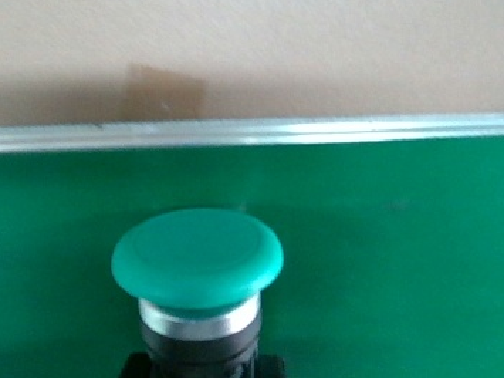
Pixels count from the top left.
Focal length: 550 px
To fit around the green button, the fingers should spread 4 centimetres.
As far as I can tell, the green button is 12 centimetres from the camera.
